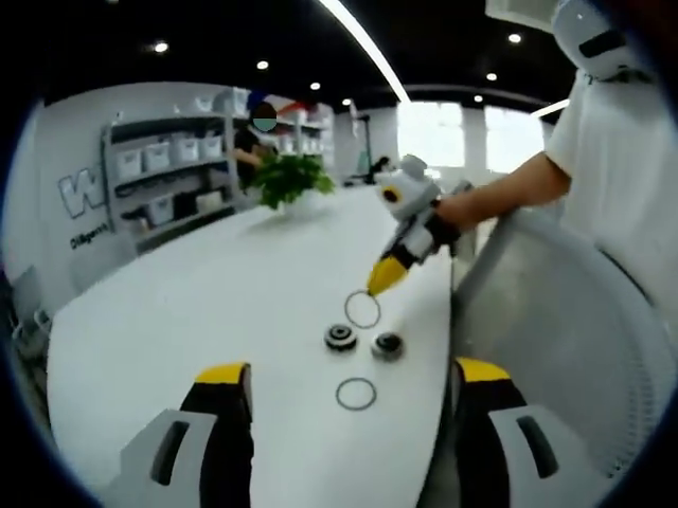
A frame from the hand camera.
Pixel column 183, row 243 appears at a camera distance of 81.0 centimetres.
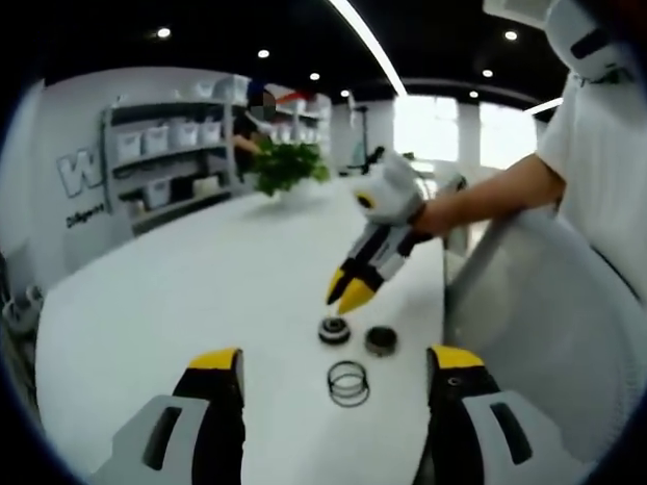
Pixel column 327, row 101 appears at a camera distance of 421.4 centimetres.
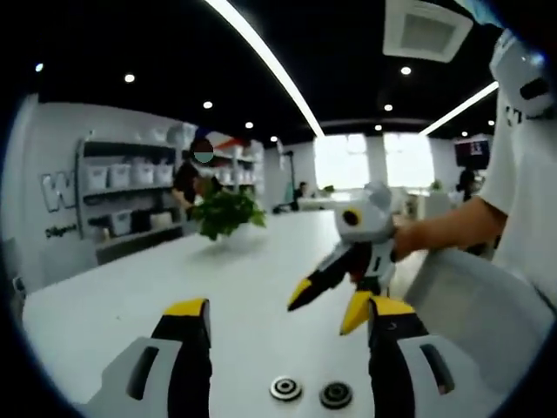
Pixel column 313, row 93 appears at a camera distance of 317.8 centimetres.
